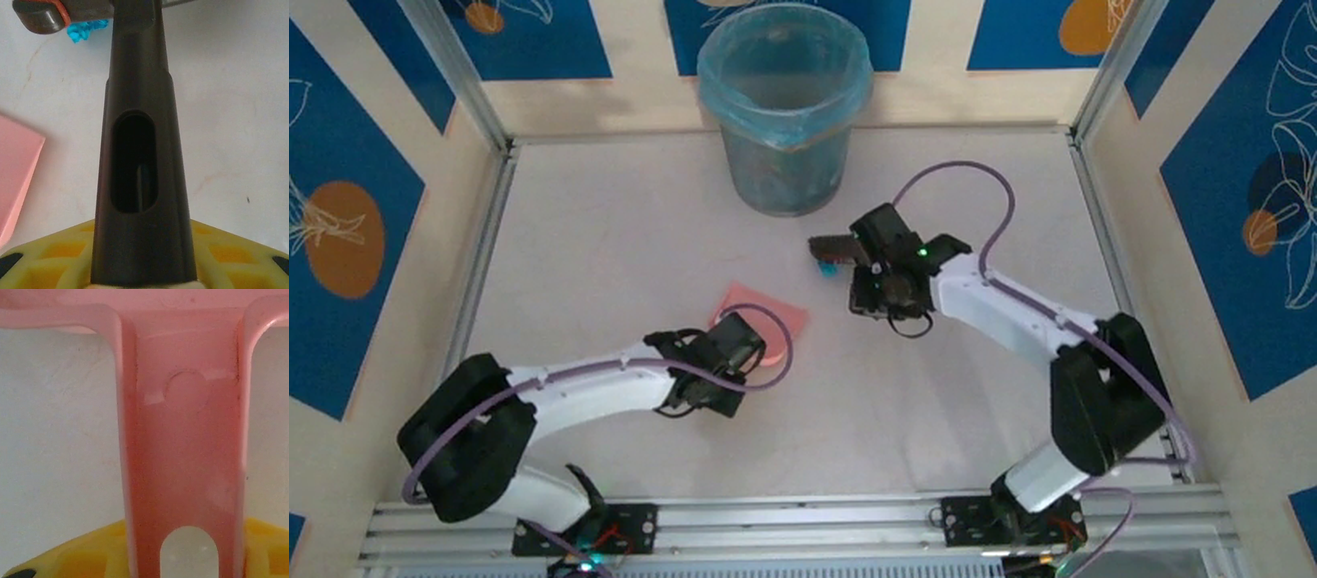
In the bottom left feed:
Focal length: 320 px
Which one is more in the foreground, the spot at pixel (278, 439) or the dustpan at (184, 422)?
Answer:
dustpan at (184, 422)
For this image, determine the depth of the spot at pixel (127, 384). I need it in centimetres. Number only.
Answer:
6.6
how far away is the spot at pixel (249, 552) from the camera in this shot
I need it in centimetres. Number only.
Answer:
7.5
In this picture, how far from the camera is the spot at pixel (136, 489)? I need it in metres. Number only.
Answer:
0.072
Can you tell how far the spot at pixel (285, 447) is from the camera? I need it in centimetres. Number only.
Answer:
9.9
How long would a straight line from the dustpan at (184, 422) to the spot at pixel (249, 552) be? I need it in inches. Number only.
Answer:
1.4
